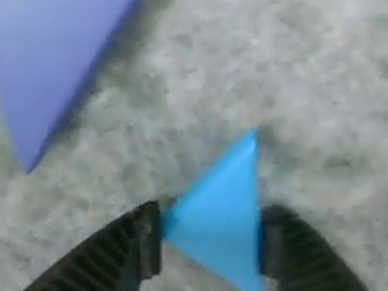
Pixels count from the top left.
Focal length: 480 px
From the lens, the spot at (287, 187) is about 12 centimetres away.
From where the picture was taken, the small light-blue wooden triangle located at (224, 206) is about 11 centimetres away.
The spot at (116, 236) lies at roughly 11 centimetres from the camera.
